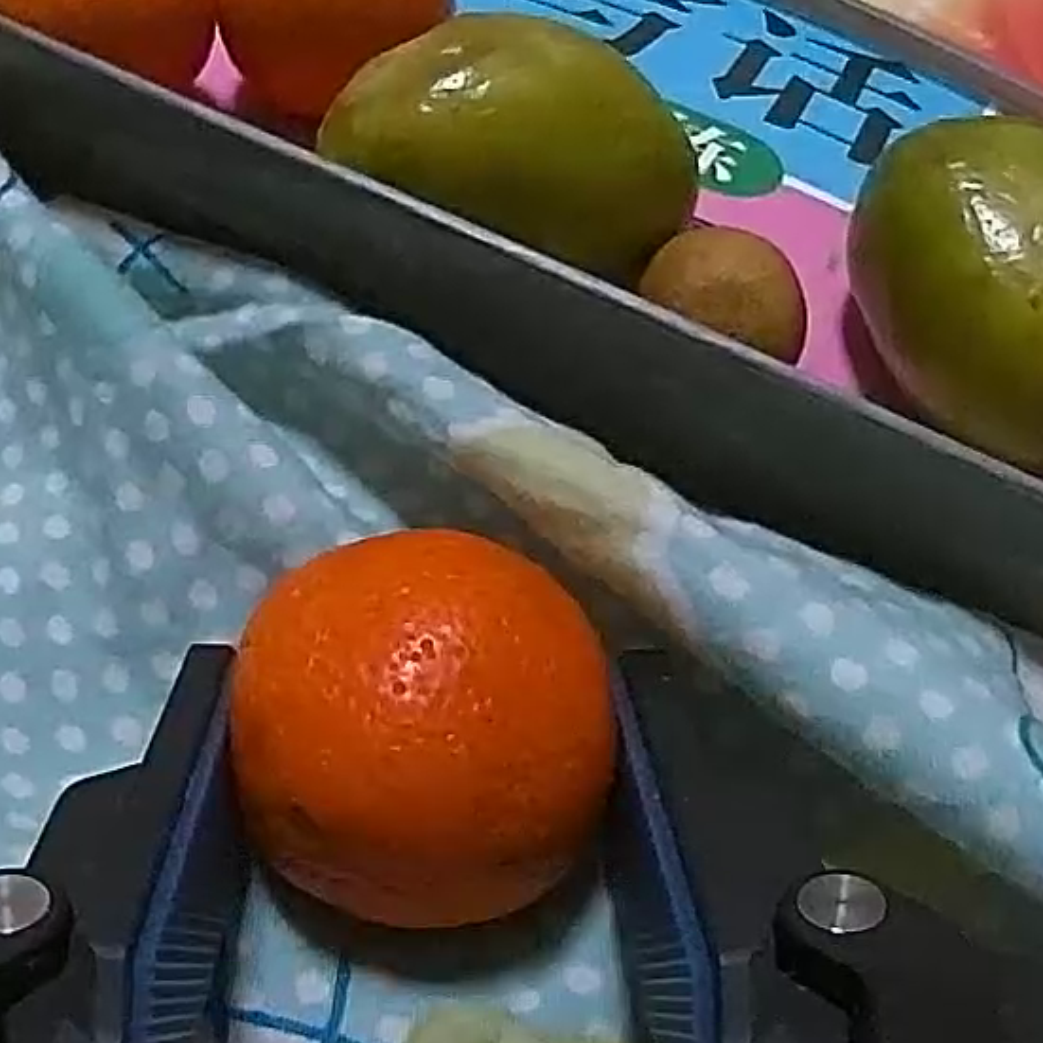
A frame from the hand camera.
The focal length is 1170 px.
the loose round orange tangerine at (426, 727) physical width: 0.035 m
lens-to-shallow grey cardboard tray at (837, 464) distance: 0.123 m
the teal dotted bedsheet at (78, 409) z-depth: 0.143 m
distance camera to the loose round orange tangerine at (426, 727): 0.097 m
